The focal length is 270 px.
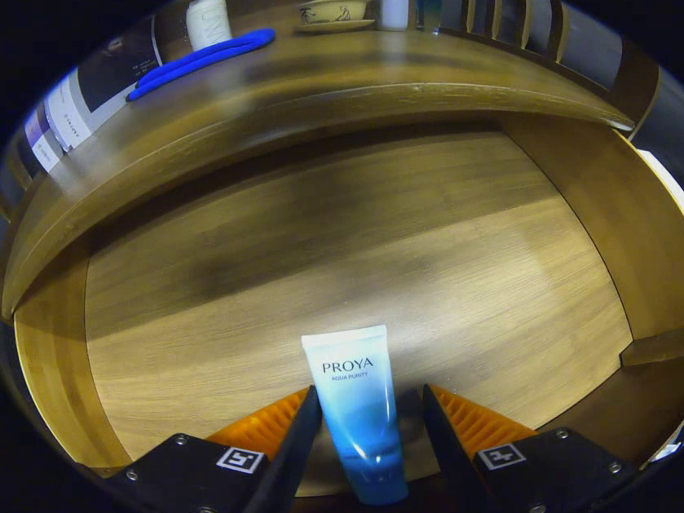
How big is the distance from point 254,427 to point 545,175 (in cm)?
31.4

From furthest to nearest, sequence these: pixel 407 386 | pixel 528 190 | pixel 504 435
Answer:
pixel 528 190 > pixel 407 386 > pixel 504 435

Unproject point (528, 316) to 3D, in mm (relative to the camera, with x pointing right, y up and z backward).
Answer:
(120, -42, -138)

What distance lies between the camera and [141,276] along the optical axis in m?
0.181

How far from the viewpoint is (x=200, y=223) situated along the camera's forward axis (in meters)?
0.199

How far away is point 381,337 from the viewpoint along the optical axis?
12.7 cm

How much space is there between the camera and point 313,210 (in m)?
0.194

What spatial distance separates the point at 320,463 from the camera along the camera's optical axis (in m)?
0.112

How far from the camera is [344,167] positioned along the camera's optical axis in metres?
0.212

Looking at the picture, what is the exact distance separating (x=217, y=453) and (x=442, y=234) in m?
0.186

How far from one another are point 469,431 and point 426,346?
6.9cm

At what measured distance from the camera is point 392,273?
16.5 cm

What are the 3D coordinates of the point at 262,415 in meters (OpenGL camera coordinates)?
(-0.040, -0.084, -0.101)

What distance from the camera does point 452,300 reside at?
15.2 centimetres

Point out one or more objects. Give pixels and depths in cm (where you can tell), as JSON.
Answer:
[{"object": "open drawer", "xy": [342, 245], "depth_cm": 17.8}, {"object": "white jar", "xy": [208, 20]}, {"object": "lidded cup", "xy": [333, 10]}, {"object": "bottle", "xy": [393, 4]}, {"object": "countertop", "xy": [359, 65]}, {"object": "tube", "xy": [359, 416], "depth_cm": 10.7}]

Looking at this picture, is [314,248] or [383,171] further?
[383,171]

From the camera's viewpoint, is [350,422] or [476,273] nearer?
[350,422]

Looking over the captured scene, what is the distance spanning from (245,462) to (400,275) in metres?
0.143
